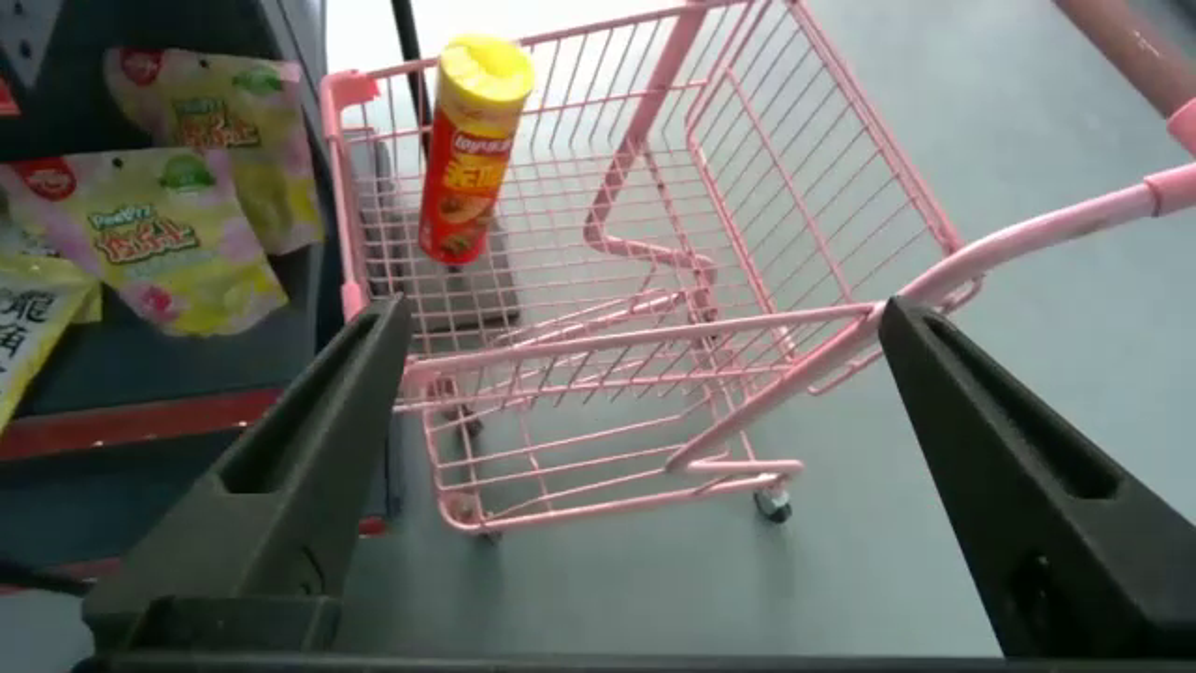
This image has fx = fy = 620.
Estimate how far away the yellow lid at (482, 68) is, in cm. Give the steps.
Actual span ≈ 6.5 cm
Endpoints: (440, 60), (531, 78)
Span in pixels = √((531 − 440)² + (78 − 60)²) = 93 px
Distance from the camera = focal length × actual span ÷ span in pixels = 620 × 6.5 ÷ 93 = 43.3 cm
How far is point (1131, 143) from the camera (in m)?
1.783
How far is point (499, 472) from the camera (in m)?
1.115
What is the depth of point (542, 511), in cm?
109.3
